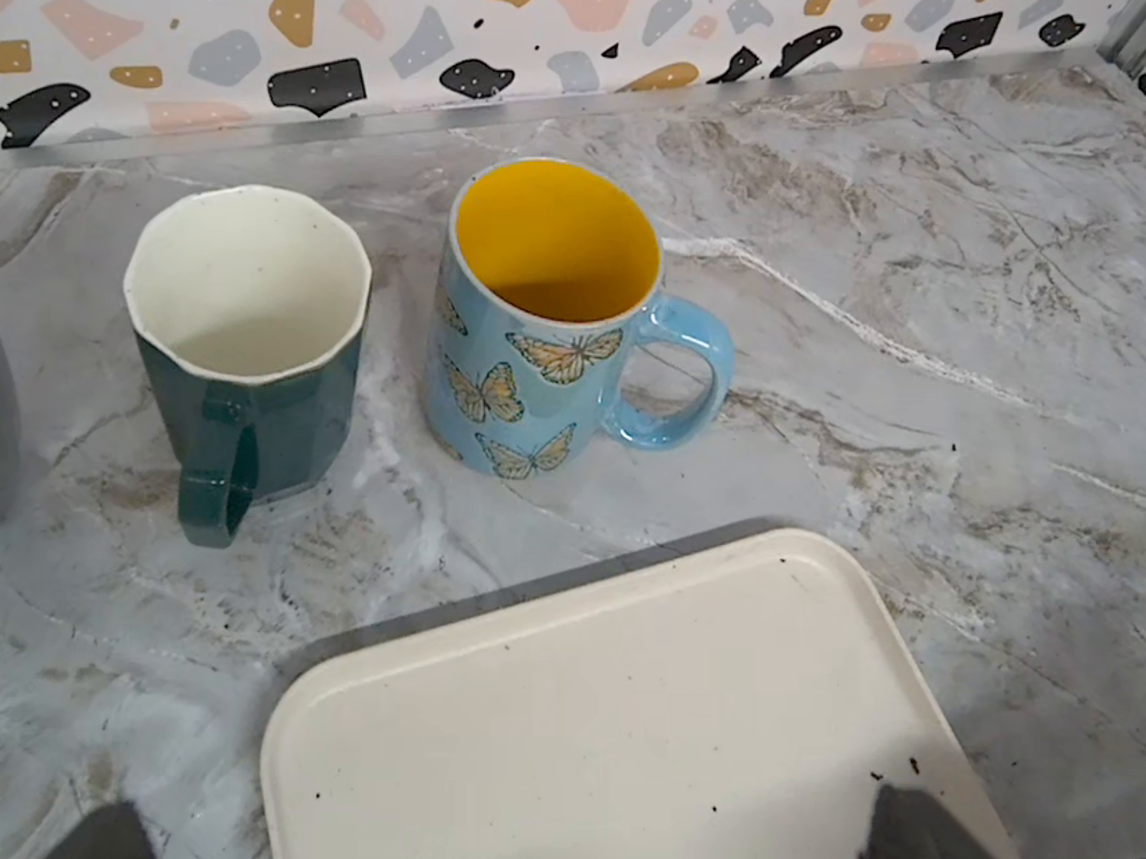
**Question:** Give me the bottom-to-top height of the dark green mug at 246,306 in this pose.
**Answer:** About 11.3 centimetres.

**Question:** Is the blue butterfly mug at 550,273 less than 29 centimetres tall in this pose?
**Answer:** Yep.

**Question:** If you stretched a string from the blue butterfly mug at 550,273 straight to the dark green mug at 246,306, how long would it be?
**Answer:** About 13.0 centimetres.

